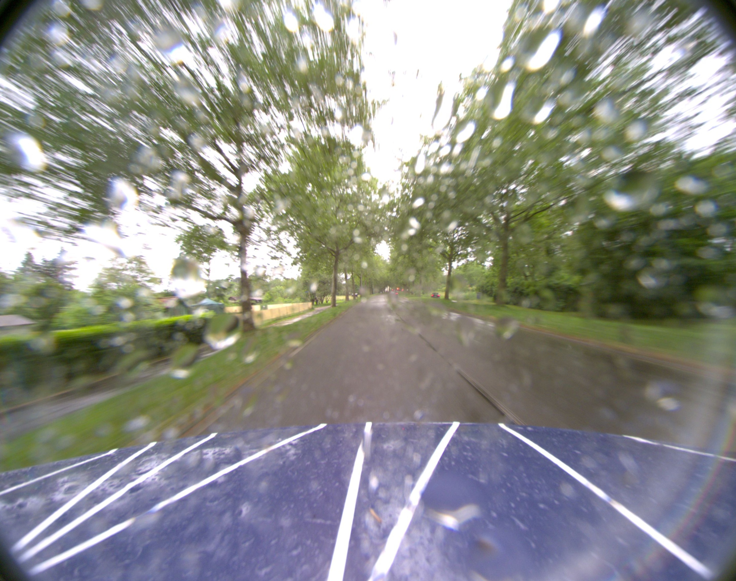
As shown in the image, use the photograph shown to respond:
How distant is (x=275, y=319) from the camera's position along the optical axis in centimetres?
2783

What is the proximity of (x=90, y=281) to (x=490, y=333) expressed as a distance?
3348cm

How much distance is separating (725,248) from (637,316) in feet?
18.5

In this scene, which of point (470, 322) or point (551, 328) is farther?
point (470, 322)

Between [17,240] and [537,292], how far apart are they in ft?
121

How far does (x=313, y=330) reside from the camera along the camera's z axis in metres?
10.7

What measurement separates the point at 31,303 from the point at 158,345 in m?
35.4

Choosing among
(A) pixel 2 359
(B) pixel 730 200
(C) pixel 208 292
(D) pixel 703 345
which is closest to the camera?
(D) pixel 703 345

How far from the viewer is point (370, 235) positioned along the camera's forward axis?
1057 inches

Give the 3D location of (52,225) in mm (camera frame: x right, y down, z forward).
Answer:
(-9866, -2118, 8045)

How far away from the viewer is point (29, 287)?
1078 inches

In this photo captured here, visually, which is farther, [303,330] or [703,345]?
[303,330]

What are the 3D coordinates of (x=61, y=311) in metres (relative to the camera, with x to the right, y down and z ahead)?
(-30.45, 1.83, 25.52)

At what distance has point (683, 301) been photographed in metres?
15.8

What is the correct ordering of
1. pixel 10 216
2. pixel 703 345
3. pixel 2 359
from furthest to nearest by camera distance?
pixel 10 216 → pixel 2 359 → pixel 703 345

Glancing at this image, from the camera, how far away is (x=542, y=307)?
91.9 feet

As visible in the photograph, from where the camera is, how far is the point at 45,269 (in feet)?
133

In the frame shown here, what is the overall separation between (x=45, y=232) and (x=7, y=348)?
3.59 metres

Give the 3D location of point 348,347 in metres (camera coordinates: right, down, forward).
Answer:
(-0.62, 1.63, 7.84)

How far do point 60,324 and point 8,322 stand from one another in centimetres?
894

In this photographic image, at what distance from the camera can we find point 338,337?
9472mm

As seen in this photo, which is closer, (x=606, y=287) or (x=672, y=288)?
(x=672, y=288)

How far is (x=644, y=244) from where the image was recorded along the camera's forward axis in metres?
14.3
